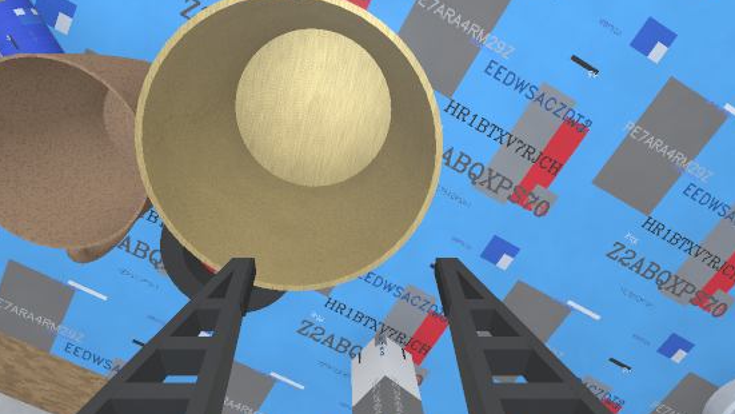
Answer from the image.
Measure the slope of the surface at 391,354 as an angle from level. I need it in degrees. ~90 degrees
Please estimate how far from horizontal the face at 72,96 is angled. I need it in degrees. ~85 degrees
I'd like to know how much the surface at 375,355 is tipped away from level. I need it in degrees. ~90 degrees
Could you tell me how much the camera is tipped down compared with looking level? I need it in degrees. ~71 degrees
